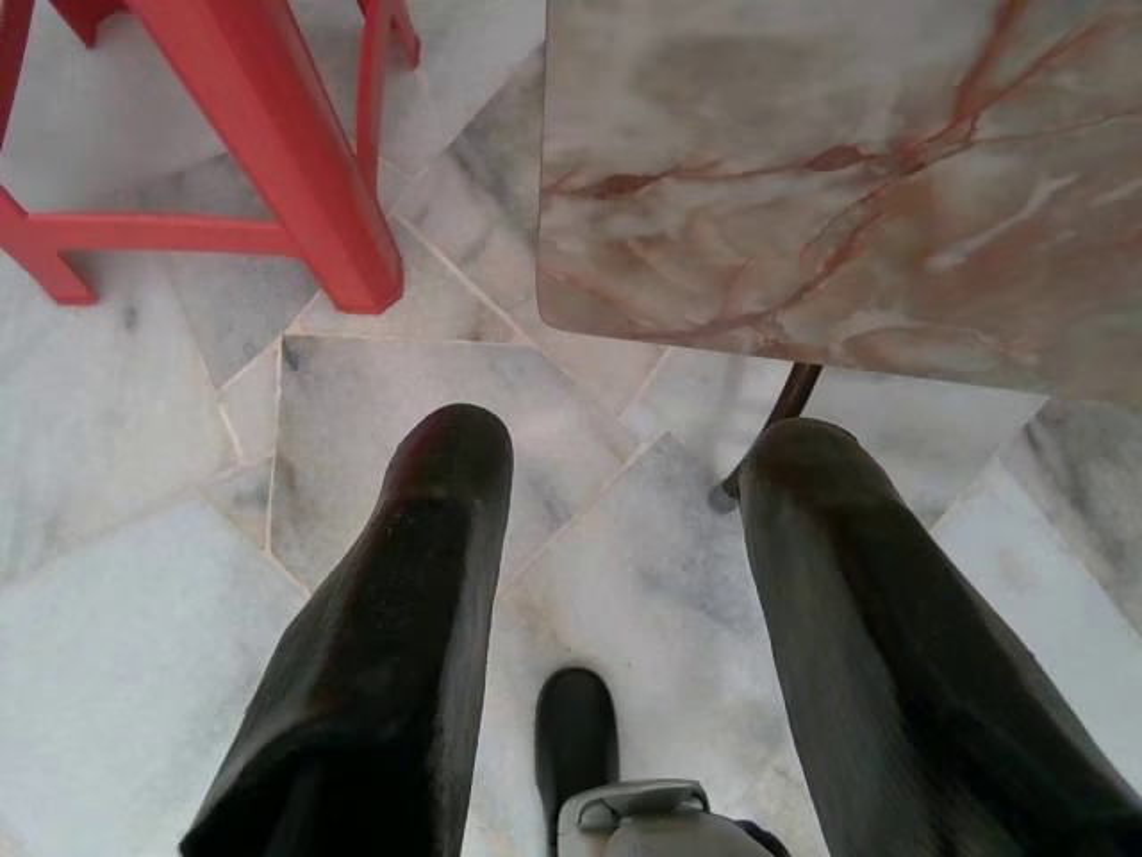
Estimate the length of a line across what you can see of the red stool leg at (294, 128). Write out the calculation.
True size: about 7.6 cm
Opposite edges: (242, 164), (331, 103)
Size in the image = sqrt((331 - 242)^2 + (164 - 103)^2) = 108 px
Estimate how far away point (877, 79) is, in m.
0.24
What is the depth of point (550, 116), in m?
0.28
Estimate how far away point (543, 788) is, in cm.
59.6
